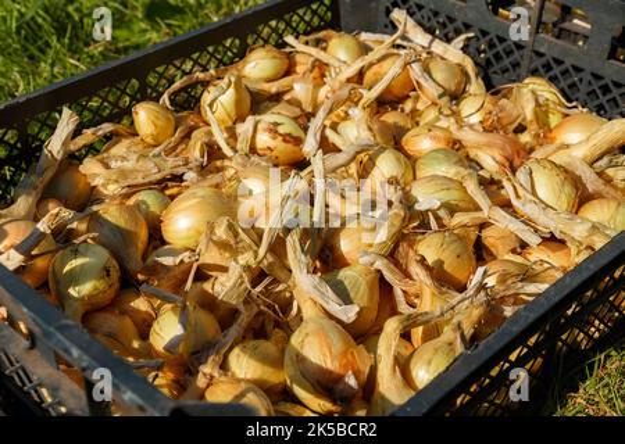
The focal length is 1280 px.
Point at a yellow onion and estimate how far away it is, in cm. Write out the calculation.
Location: (325, 365)
Edge pixels: (313, 317), (338, 412)
Size in the image = √((338 - 313)² + (412 - 317)²) = 98 px
True size ≈ 7.0 cm
Depth = focal length · true size / size in the image = 1280 · 7.0 / 98 = 91.4 cm
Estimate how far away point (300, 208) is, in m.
1.013
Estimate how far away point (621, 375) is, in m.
1.028
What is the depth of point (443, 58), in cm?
129.9
